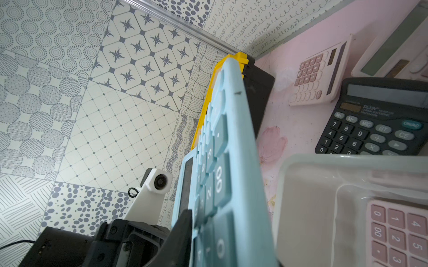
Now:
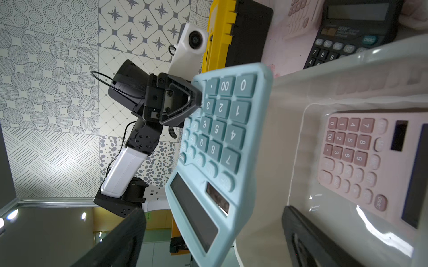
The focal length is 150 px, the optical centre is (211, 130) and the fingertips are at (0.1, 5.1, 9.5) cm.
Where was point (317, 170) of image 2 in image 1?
out of view
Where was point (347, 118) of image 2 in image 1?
[402, 212]
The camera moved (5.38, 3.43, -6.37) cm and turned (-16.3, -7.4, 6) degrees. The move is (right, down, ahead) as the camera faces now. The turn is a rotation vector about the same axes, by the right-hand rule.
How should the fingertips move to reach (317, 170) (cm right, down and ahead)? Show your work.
Same point in image 1: out of view, so can't triangulate
Estimated depth ≈ 27.4 cm
Right of the camera ≈ 19.4 cm
Down from the camera ≈ 6.9 cm
From the fingertips = (right, down, depth) - fingertips = (19.4, 6.9, 27.4) - (0.1, 5.1, 9.5) = (19.3, 1.8, 17.9) cm
Would the fingertips close on that exact spot? no
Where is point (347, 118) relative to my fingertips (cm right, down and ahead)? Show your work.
Same point in image 1: (402, 212)
Lens distortion: small
Corrected for the turn = (402, 212) rotated by (16.3, 7.4, -6) degrees = (445, 151)
Parallax in x = 445 - 347 = 98 px
Pixels from centre = 445 - 211 = 234 px
Depth = (focal length * move right - pixels from centre * move ahead) / parallax = (150 * 5.38 - 234 * (-6.37)) / 98 = (807 - (-1490.58)) / 98 = 2297.58 / 98 = 23.4 cm
Right of the camera = (x - centre x) * depth / focal length = (347 - 211) * 23.4 / 150 = 21.2 cm
Down from the camera = (y - centre y) * depth / focal length = (118 - 130) * 23.4 / 150 = -1.9 cm
From the fingertips = (right, down, depth) - fingertips = (21.2, -1.9, 23.4) - (0.1, 5.1, 9.5) = (21.1, -7.0, 13.9) cm
Would the fingertips close on that exact spot? no
